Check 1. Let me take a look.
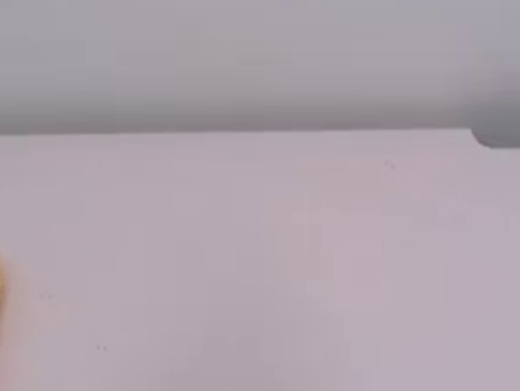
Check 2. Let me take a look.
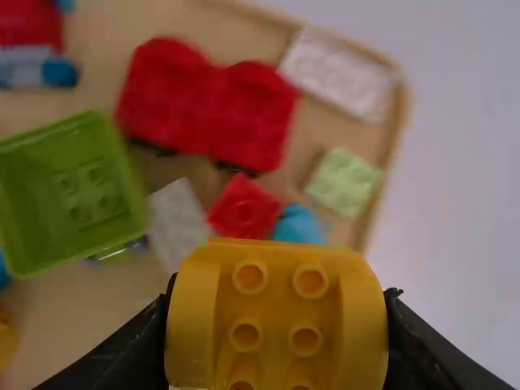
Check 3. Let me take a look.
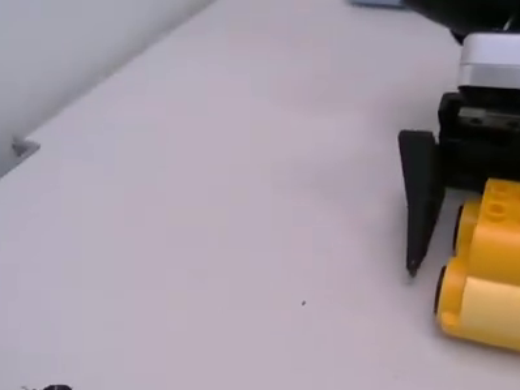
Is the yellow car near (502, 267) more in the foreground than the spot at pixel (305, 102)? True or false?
true
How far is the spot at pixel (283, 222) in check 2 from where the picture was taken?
~6.5 inches
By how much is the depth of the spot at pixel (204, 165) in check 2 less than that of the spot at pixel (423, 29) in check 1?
14.6 inches
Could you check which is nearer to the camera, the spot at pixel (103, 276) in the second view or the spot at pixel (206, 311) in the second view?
the spot at pixel (206, 311) in the second view
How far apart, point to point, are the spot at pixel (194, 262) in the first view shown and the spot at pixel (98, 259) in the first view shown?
~2.3 inches
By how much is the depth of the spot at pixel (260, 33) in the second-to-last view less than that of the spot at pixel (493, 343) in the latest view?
1.6 inches
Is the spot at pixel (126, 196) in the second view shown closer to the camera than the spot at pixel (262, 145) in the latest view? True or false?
true
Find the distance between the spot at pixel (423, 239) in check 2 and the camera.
~7.7 inches
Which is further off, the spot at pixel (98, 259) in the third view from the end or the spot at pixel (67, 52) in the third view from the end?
the spot at pixel (67, 52) in the third view from the end
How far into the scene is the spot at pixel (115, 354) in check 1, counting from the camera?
~14.5 inches
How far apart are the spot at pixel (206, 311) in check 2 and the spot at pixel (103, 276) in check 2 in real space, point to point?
~5.3 inches
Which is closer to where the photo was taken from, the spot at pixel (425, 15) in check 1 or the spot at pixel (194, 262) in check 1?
the spot at pixel (194, 262) in check 1
